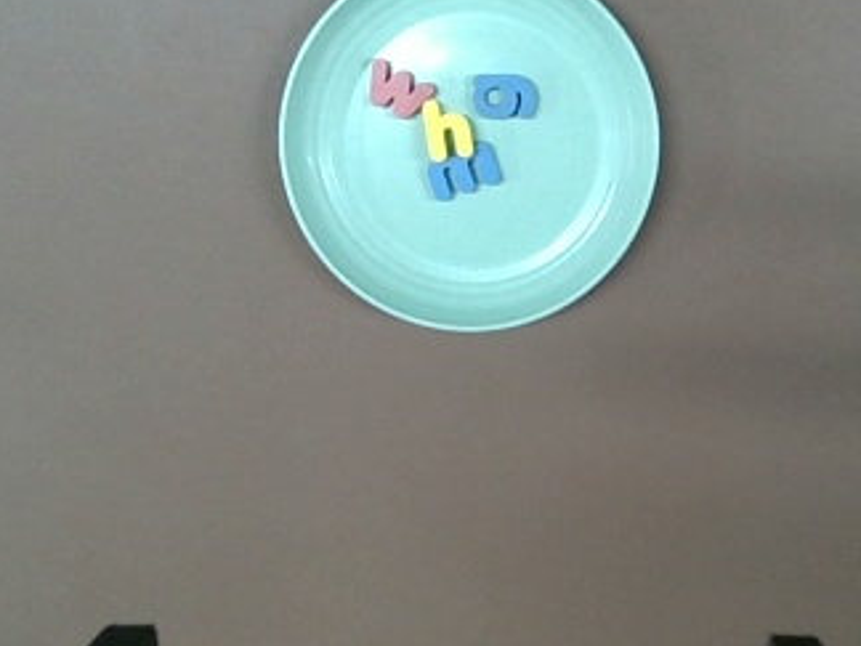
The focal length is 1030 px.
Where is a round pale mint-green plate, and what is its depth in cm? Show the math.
Position in the image: (500, 256)
Endpoints: (280, 140), (657, 140)
Size in pixels = 657 − 280 = 377 px
Real size ≈ 19.8 cm
Distance = focal length × real size / size in pixels = 1030 × 19.8 / 377 = 54.1 cm
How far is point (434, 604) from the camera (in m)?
0.626
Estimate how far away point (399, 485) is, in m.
0.609
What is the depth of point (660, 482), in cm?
60.9
